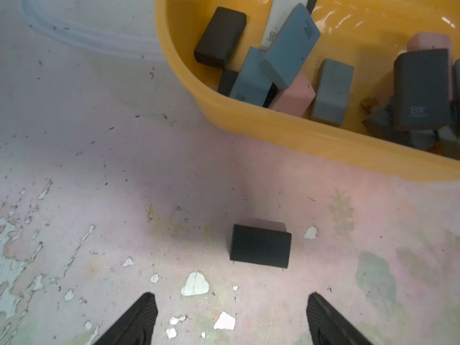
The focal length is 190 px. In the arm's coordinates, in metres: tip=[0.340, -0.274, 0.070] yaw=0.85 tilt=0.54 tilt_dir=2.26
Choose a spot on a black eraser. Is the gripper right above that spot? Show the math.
Black eraser: at (259, 250)
Going straight down, the gripper lands at: (227, 257)
Error right in the image ≈ 0.024 m
Error up in the image ≈ 0.005 m
Image right, in the arm's axes = (cos(yaw), sin(yaw)) = (cos(0.85), sin(0.85)) = (0.660, 0.751)
Image up, in the arm's axes = (-sin(yaw), cos(yaw)) = (-0.751, 0.660)
Move = error right * image right + error up * image up = 0.024 * (0.660, 0.751) + 0.005 * (-0.751, 0.660) = (0.012, 0.021) m
Goal = tip + move = (0.340, -0.274) + (0.012, 0.021) = (0.352, -0.253) m
Length of the move = sqrt(0.012^2 + 0.021^2) = 0.024 m
Lined up (within 0.02 m)? 0.024 >= 0.02, so no
